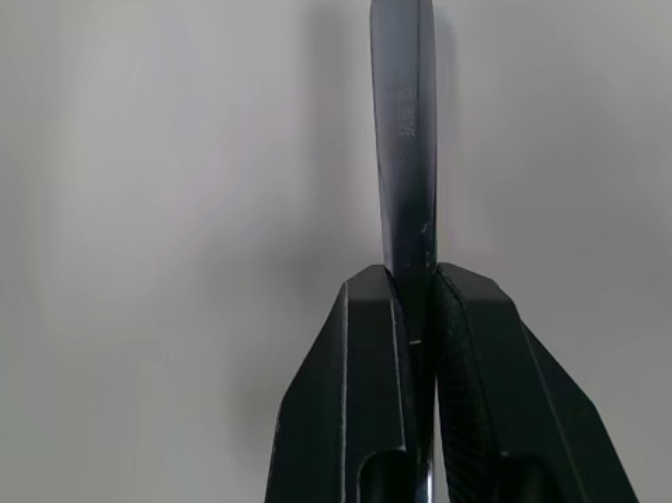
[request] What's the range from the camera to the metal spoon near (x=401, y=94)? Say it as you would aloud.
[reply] nine centimetres
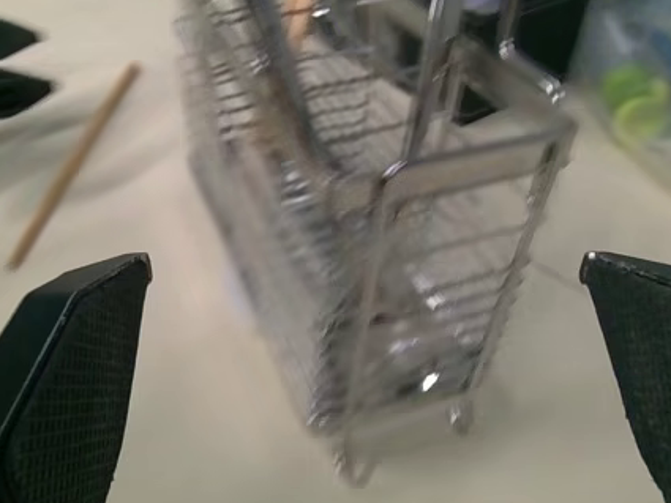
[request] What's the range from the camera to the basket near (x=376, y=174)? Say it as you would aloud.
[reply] seventeen centimetres
